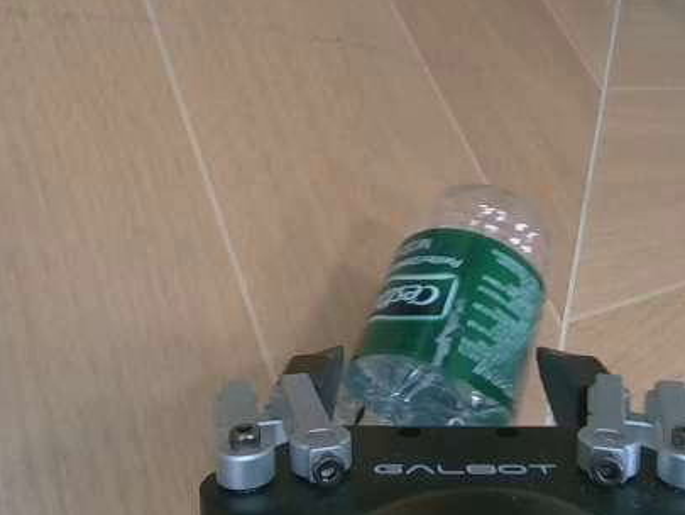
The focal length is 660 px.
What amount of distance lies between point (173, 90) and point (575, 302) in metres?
0.230

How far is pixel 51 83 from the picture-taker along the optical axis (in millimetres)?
280

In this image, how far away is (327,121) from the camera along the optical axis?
33.4cm

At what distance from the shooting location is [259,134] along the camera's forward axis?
1.022 feet

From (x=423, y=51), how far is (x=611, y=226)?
0.517 feet

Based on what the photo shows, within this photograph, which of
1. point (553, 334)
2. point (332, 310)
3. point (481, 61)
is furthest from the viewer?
point (481, 61)

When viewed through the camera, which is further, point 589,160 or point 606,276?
point 589,160

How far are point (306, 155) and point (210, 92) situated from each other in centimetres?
5.3

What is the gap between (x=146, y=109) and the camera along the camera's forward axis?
29.3 centimetres

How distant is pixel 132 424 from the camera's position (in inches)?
9.15

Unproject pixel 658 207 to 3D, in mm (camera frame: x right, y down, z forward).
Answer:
(212, -33, 423)

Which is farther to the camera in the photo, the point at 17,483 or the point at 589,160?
the point at 589,160

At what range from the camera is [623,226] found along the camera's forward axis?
0.398 m

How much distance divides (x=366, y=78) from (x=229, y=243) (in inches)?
5.38

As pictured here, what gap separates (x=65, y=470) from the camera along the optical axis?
21.9 centimetres

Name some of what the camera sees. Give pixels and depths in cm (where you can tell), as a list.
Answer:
- green label (452, 304)
- parquet floor (98, 144): 27.6 cm

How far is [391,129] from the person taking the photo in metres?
0.351

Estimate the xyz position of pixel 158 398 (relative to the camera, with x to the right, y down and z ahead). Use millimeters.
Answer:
(-63, 49, 239)
